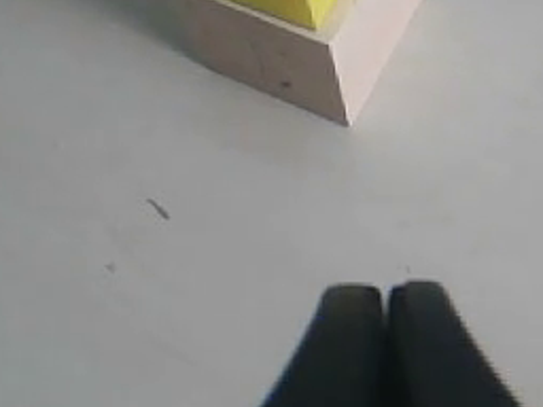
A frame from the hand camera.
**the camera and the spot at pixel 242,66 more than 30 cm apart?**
Yes.

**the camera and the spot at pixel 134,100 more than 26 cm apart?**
Yes.

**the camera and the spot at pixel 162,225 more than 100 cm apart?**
No.

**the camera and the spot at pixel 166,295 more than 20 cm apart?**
Yes.

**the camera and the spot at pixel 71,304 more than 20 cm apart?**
Yes.

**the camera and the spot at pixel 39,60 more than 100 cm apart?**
No.

